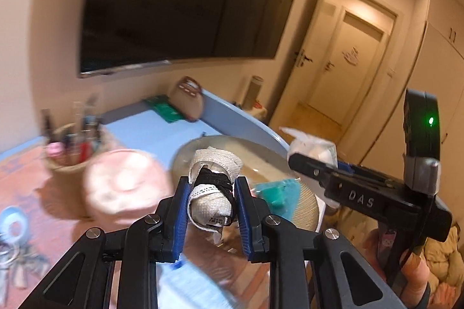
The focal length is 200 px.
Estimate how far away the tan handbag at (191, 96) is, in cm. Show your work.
Real span ~ 9.9 cm
Endpoints: (178, 111), (201, 86)
Apparent span = sqrt((201 - 178)**2 + (111 - 86)**2) = 34 px
Depth = focal length * real span / apparent span = 200 * 9.9 / 34 = 58.2 cm
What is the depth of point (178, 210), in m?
0.09
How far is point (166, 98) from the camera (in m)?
0.61
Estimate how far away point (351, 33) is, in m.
2.70
